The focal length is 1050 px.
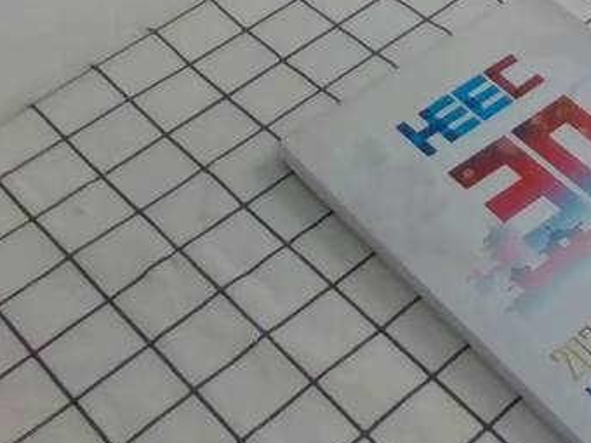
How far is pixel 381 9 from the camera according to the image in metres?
0.725

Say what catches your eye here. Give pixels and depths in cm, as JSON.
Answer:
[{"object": "book", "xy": [577, 230], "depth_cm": 57.9}]

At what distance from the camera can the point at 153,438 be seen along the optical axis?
21.53 inches

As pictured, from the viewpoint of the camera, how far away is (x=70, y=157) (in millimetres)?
668

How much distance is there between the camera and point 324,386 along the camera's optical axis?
554mm

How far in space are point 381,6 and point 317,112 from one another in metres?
0.107

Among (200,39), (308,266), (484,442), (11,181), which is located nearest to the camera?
(484,442)

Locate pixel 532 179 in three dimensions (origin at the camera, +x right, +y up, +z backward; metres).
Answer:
(0.138, 0.024, -0.604)

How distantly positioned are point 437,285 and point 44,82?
29.8 cm

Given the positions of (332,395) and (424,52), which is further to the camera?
(424,52)

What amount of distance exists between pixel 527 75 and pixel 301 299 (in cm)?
20.9

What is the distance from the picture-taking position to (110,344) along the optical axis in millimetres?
583

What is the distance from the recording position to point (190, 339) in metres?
0.580

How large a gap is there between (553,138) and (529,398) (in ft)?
0.567

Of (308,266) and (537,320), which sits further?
(308,266)

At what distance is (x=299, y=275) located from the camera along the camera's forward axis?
598mm

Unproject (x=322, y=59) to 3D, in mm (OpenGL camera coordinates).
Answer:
(18, 109, -701)

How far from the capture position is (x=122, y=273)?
611mm
